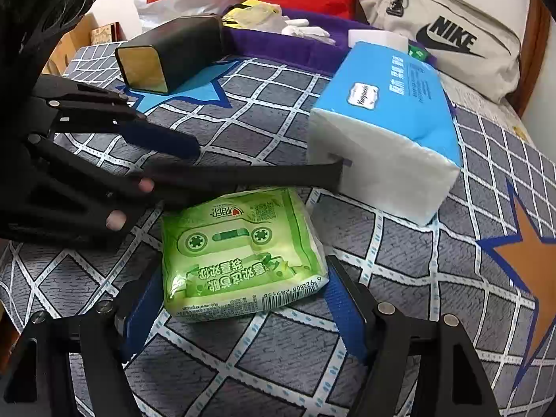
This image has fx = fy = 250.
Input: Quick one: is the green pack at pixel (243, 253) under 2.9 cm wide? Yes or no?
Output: No.
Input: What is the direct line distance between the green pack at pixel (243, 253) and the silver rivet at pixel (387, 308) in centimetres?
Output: 6.2 cm.
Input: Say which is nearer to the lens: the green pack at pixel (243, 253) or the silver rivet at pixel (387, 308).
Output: The silver rivet.
